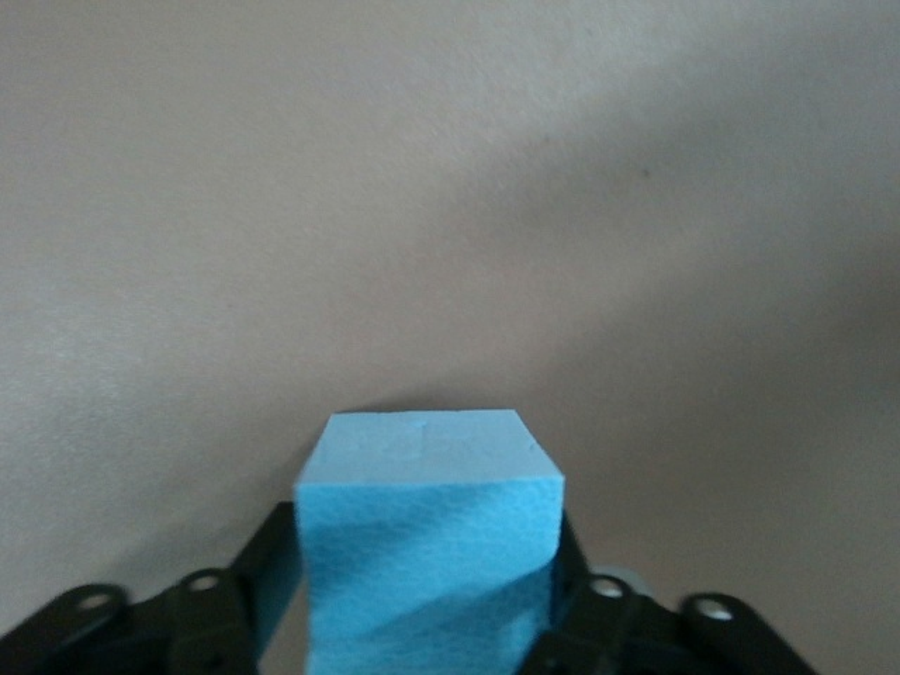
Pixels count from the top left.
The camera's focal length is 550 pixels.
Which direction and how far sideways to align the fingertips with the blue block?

5 mm right

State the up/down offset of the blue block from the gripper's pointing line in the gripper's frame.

28 mm up

